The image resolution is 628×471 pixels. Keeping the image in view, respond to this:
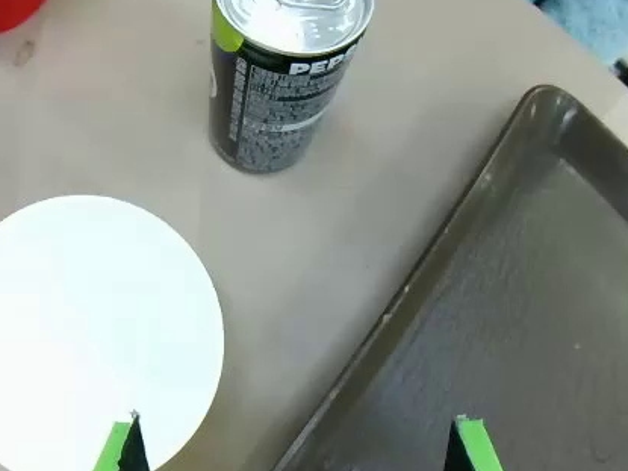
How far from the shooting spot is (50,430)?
0.576 ft

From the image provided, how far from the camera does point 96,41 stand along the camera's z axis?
0.884 ft

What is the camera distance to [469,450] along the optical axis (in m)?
0.112

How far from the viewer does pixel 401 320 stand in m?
0.249

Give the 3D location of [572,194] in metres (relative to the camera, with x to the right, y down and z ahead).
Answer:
(0.150, -0.026, 0.295)

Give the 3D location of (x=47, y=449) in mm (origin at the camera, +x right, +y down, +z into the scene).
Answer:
(-97, 77, 174)

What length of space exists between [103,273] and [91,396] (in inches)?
1.79

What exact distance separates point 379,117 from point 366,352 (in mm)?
127

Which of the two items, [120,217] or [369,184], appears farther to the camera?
[369,184]

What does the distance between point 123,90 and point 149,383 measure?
0.511 feet

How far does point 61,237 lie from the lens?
192mm

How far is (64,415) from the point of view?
178 millimetres

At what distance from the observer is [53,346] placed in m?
0.183

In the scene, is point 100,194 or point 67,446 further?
point 100,194

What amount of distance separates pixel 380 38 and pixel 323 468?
230 mm

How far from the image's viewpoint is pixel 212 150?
26.5 centimetres

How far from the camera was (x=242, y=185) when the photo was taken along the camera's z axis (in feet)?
0.865

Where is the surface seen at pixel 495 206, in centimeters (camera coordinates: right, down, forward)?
(9.7, -1.6, 28.2)

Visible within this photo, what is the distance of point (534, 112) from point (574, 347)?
0.422 ft

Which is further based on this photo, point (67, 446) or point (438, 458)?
point (438, 458)

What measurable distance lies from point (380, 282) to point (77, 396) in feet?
0.488
